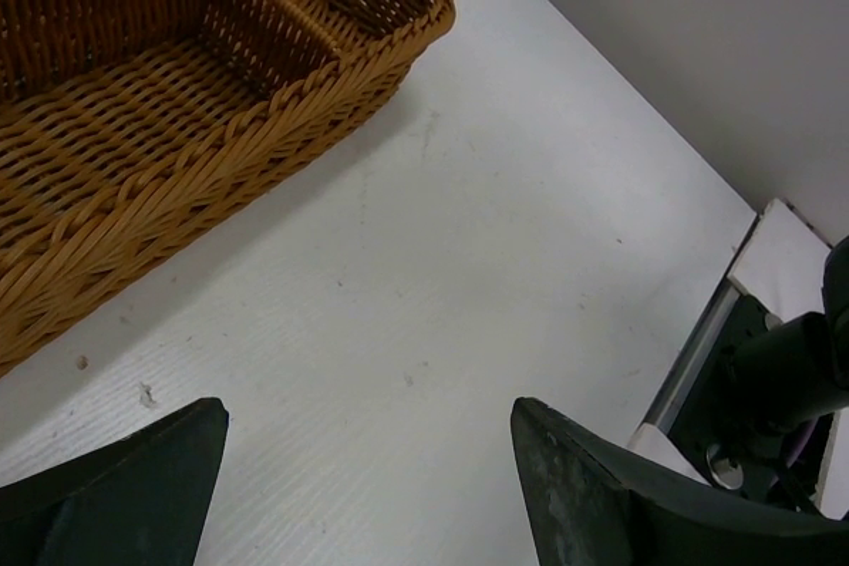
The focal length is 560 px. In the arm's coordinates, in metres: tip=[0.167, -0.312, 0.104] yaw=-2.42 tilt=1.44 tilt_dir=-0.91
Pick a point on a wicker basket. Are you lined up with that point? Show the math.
Wicker basket: pixel (111, 127)
Going straight down, the gripper lands at: (273, 500)
Gap right in the image ~ -0.099 m
Gap up in the image ~ 0.160 m
Image right, in the arm's axes = (cos(yaw), sin(yaw)) = (cos(-2.42), sin(-2.42)) = (-0.751, -0.661)
Image up, in the arm's axes = (-sin(yaw), cos(yaw)) = (0.661, -0.751)
Move = gap right * image right + gap up * image up = -0.099 * (-0.751, -0.661) + 0.160 * (0.661, -0.751) = (0.180, -0.055) m
Goal = tip + move = (0.167, -0.312) + (0.180, -0.055) = (0.347, -0.367) m
Length of the move = sqrt(0.180**2 + (-0.055)**2) = 0.188 m
Lined up (within 0.02 m)? 0.188 >= 0.02, so no
